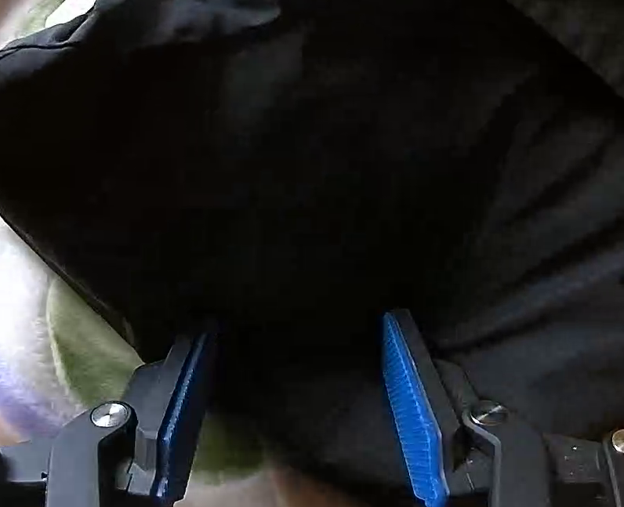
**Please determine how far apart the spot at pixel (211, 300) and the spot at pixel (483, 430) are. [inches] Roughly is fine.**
3

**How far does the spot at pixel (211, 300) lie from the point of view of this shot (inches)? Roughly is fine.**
5

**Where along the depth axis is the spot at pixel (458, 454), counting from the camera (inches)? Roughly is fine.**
3

